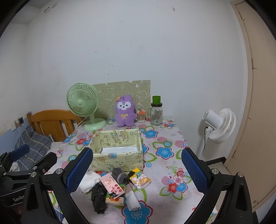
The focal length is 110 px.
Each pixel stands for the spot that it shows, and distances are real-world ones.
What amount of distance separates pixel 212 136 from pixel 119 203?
2.475ft

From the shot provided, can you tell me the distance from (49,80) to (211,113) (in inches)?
54.74

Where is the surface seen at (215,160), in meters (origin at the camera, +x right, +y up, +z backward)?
(1.043, -0.572, -1.047)

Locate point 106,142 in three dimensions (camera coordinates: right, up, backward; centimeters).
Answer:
(-14.2, -11.4, -46.7)

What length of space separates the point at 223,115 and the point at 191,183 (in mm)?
627

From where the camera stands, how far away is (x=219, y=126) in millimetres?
606

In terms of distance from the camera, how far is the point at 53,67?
65.5 centimetres

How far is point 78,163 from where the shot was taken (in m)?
0.077

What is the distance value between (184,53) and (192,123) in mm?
579

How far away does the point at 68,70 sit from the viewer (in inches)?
26.83

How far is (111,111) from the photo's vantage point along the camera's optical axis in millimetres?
815

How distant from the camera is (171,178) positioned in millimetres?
314

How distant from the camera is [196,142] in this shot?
2.969 ft

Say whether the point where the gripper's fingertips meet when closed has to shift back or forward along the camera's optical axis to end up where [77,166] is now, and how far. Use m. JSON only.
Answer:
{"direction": "back", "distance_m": 0.056}

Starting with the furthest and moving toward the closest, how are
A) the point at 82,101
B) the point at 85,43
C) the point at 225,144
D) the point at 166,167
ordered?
the point at 225,144, the point at 85,43, the point at 82,101, the point at 166,167

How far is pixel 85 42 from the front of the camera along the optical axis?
59.6 cm

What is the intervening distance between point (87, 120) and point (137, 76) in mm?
540

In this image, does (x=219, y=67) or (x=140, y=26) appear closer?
(x=140, y=26)

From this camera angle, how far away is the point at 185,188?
0.261 m

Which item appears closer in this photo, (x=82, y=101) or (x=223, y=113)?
(x=82, y=101)

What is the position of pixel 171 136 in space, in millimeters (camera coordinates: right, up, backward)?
(190, -102, -553)

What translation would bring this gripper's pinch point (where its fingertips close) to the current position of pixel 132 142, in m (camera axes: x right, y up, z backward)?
(-0.023, -0.074, -0.343)

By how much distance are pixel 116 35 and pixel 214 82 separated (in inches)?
33.78

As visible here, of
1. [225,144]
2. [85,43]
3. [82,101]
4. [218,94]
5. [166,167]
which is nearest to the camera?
[166,167]

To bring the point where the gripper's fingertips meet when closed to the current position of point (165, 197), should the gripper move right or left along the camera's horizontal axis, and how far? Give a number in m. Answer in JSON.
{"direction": "right", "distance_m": 0.083}

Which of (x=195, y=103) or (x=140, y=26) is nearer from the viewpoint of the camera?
(x=140, y=26)

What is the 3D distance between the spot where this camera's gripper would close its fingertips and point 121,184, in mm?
231
